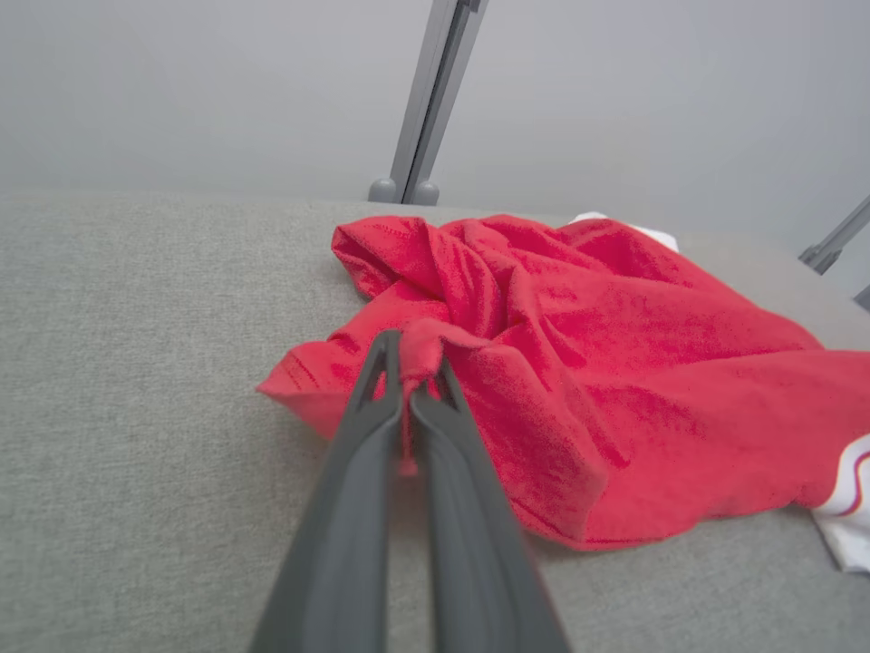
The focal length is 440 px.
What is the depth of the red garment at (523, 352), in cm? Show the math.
Physical size: about 27.6 cm
Endpoints: (351, 275), (832, 492)
Size in pixels = sqrt((832 - 351)^2 + (492 - 275)^2) = 528 px
Depth = focal length * physical size / size in pixels = 440 * 27.6 / 528 = 23.0 cm
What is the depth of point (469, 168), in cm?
66.7
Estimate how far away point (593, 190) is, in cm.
75.1
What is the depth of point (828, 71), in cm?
67.7
